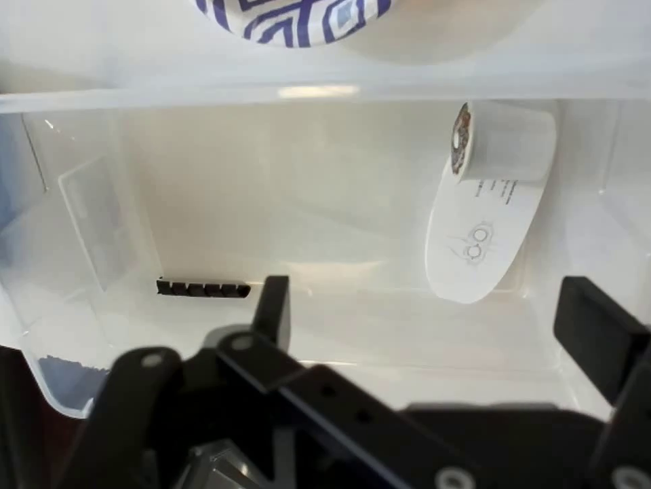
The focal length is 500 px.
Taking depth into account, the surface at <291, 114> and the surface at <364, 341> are eighteen centimetres apart.
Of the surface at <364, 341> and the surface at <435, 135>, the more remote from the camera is the surface at <364, 341>.
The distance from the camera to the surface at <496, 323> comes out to thirty-seven centimetres.
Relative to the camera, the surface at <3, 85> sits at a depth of thirty-six centimetres.
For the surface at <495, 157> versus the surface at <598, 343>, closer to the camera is the surface at <598, 343>.
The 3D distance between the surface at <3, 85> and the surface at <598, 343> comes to forty centimetres.
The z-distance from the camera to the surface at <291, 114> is thirty-three centimetres.
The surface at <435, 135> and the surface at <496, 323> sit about fifteen centimetres from each other.
